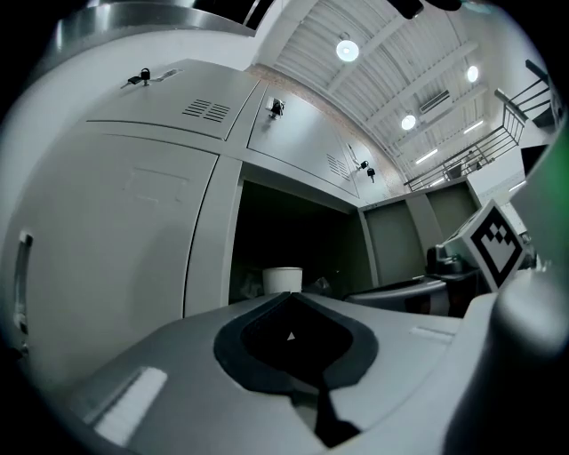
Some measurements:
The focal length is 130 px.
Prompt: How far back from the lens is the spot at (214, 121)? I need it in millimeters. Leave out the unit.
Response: 159

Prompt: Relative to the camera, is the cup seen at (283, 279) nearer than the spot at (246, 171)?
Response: No

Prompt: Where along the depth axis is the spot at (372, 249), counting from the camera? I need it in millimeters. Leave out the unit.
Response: 241

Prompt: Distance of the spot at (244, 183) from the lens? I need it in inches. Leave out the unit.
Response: 7.3

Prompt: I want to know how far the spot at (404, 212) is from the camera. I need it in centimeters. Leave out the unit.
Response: 21.1

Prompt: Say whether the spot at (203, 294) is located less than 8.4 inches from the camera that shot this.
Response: Yes

